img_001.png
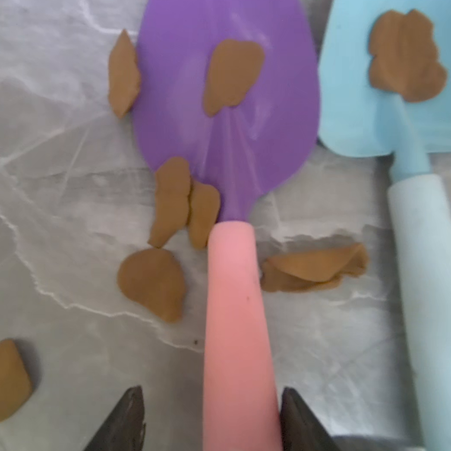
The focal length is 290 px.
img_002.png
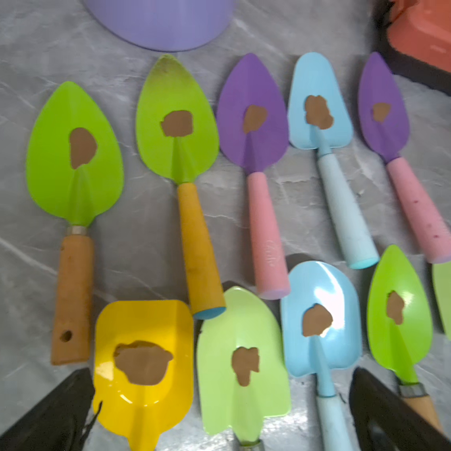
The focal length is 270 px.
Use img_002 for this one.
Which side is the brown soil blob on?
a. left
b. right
a
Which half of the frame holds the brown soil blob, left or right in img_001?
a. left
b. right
b
